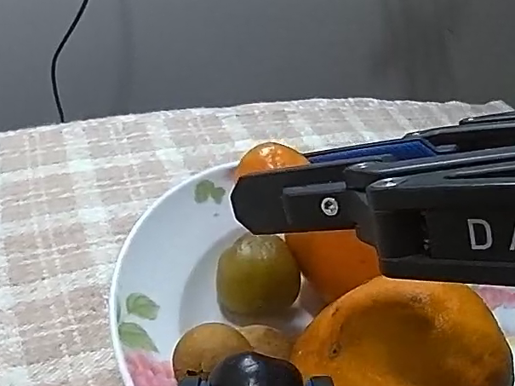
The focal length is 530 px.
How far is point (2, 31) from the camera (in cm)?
38.0
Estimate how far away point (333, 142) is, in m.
0.33
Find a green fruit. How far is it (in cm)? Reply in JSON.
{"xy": [254, 273], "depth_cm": 19.3}
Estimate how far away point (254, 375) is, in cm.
11.8
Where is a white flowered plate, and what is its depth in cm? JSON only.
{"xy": [164, 266], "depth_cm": 19.2}
